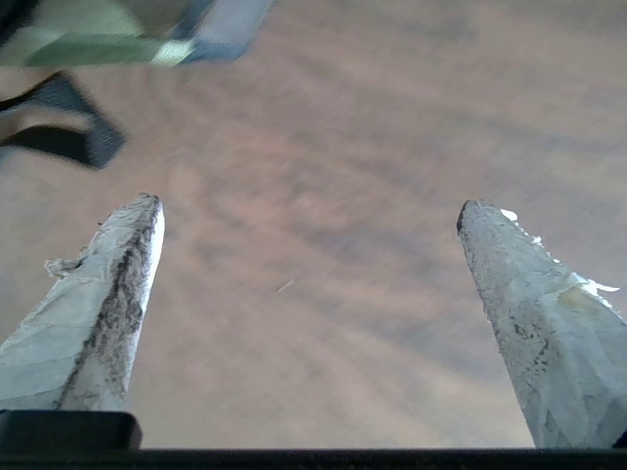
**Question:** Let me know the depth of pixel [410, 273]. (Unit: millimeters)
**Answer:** Roughly 284 millimeters.

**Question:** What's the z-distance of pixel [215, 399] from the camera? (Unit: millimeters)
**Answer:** 376 millimeters from the camera.

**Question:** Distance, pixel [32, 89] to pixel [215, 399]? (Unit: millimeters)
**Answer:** ~304 millimeters

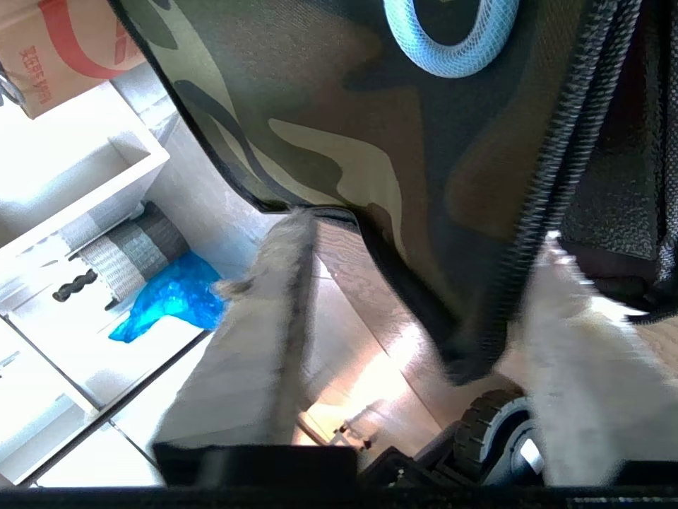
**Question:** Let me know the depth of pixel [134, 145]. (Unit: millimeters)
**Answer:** Roughly 869 millimeters.

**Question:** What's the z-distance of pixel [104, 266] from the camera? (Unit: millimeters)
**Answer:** 2110 millimeters from the camera.

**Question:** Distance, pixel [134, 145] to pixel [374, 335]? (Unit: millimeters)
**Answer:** ~573 millimeters

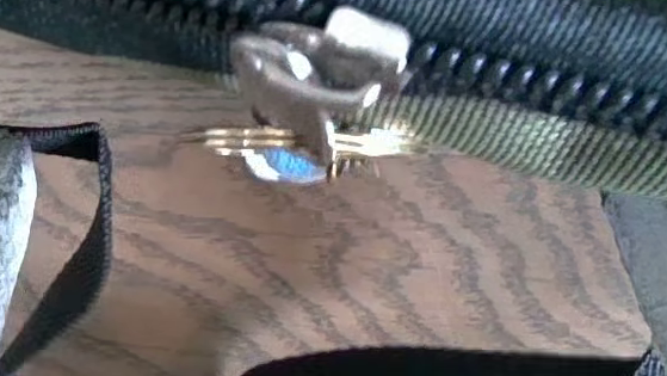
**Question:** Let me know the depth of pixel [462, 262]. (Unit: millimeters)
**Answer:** Roughly 224 millimeters.

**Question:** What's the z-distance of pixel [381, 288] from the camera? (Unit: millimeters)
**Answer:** 227 millimeters from the camera.

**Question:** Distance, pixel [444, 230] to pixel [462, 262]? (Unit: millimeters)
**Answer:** ~10 millimeters

